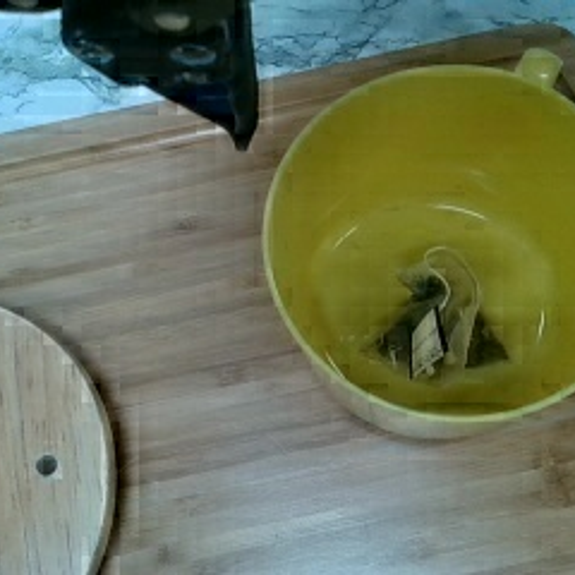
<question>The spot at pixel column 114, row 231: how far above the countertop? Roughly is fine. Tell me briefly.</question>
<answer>Its height is 19 mm.</answer>
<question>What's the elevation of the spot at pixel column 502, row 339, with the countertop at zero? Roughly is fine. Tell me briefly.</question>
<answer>It's 29 mm up.</answer>
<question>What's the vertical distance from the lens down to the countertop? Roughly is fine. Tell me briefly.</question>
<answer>It's 298 mm up.</answer>
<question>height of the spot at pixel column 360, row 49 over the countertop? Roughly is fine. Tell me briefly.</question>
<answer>It's 0 mm up.</answer>
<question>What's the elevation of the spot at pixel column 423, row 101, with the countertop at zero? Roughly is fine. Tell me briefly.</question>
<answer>It's 90 mm up.</answer>
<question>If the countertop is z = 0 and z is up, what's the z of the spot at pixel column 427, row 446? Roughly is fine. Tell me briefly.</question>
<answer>Its height is 18 mm.</answer>
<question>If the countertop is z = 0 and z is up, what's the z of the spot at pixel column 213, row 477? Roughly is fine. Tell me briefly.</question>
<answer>It's 20 mm up.</answer>
